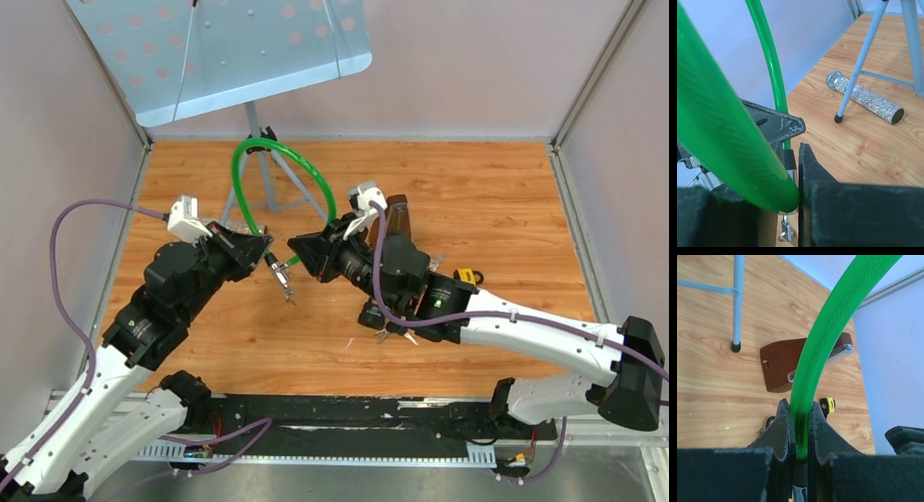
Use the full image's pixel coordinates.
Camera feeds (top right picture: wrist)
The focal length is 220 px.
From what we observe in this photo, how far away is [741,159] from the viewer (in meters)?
0.047

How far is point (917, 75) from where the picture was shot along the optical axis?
41.1 centimetres

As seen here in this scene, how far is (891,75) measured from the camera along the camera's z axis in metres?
0.561

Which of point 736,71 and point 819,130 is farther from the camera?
point 736,71

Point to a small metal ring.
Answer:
(787, 232)

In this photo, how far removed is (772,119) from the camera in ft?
0.668

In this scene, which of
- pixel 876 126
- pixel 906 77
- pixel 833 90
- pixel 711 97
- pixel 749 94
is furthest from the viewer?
pixel 749 94

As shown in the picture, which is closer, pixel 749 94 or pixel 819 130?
pixel 819 130

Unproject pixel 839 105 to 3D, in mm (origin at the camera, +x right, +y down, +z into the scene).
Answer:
(101, -47, 587)

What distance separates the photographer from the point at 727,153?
45mm

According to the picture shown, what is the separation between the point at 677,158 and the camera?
0.200 m

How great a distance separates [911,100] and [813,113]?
0.801 feet

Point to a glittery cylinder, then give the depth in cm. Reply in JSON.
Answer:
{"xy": [866, 98], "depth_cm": 50.8}

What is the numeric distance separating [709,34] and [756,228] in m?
0.592

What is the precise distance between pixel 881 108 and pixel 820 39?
40.1 centimetres

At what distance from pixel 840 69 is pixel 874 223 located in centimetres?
66.5

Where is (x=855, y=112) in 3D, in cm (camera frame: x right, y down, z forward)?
(13.7, -2.9, 55.0)

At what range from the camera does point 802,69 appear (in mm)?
765

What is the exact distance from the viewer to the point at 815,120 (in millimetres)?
597
